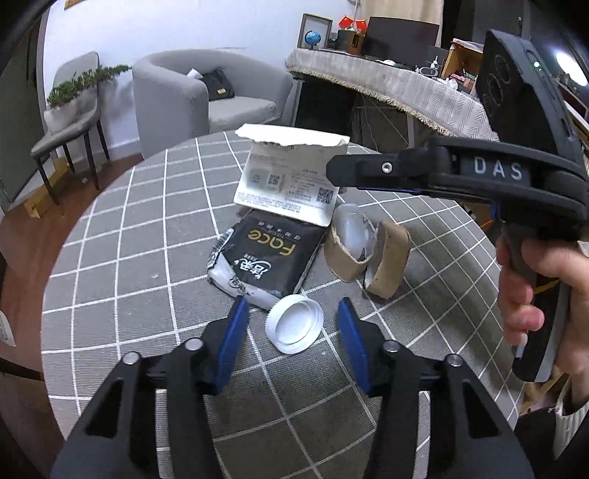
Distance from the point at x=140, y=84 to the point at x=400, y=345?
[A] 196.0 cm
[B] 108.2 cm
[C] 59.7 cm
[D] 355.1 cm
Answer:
[B]
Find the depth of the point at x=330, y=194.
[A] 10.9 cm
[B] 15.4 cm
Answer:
[B]
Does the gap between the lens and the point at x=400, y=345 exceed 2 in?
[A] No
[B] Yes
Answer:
[B]
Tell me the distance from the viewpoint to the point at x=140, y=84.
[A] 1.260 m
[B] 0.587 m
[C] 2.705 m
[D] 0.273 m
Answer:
[B]
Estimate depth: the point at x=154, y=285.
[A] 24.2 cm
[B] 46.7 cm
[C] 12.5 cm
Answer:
[C]
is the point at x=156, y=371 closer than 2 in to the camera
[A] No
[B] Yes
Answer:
[A]
